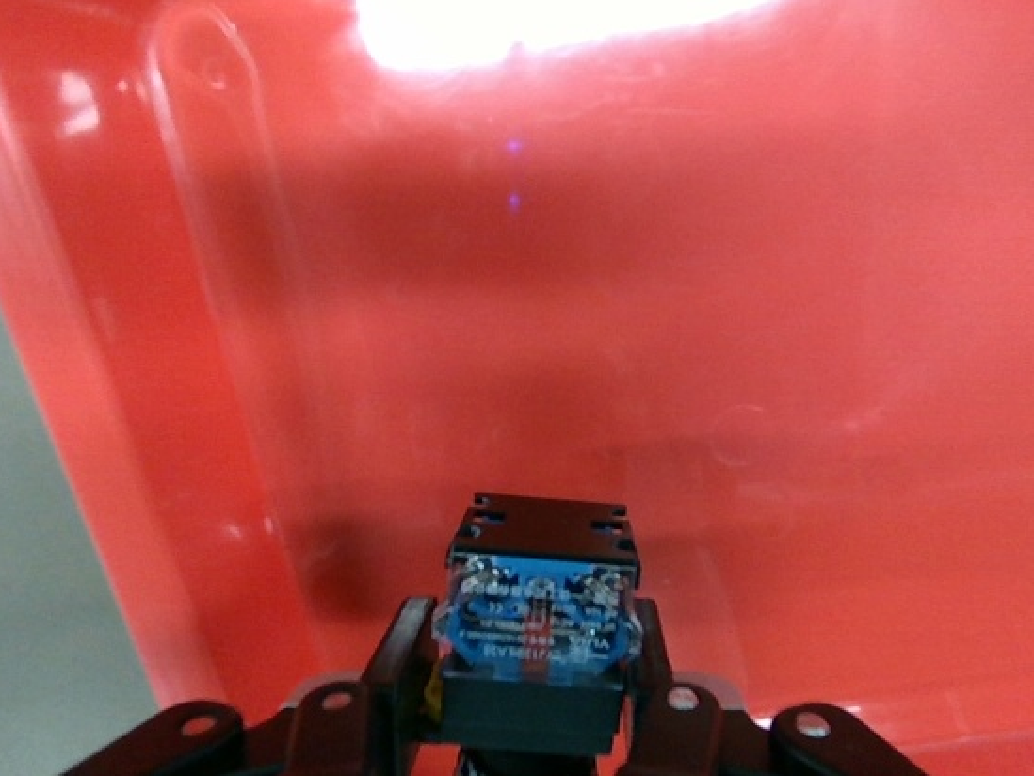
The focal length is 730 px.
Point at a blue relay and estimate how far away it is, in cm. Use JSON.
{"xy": [543, 571], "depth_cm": 12.6}
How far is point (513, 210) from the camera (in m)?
0.155
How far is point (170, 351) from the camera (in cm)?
14.6
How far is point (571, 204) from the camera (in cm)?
15.5
